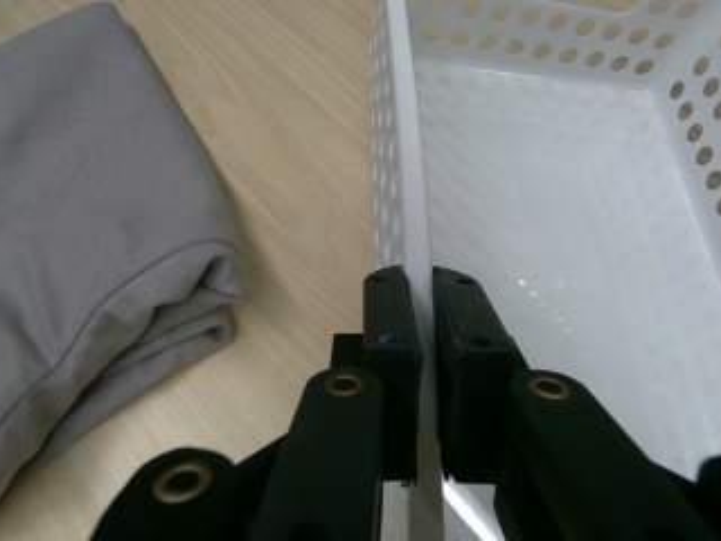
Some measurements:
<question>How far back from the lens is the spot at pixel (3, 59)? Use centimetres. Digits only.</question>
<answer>24.9</answer>
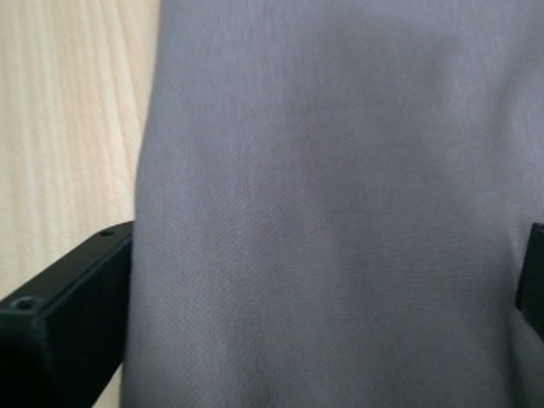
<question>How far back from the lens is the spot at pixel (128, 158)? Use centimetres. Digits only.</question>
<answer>11.8</answer>
